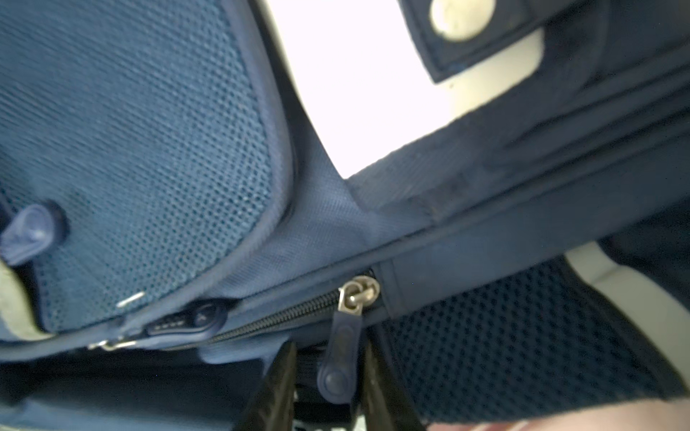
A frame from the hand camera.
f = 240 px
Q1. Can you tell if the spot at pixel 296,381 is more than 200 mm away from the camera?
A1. No.

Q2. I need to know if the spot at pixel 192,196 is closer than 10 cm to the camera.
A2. Yes.

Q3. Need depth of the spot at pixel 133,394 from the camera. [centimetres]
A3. 9.5 cm.

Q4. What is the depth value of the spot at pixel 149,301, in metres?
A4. 0.067 m.

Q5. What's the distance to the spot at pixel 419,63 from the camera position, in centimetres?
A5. 5.4 cm.

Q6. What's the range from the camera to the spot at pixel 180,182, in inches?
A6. 2.4 in.

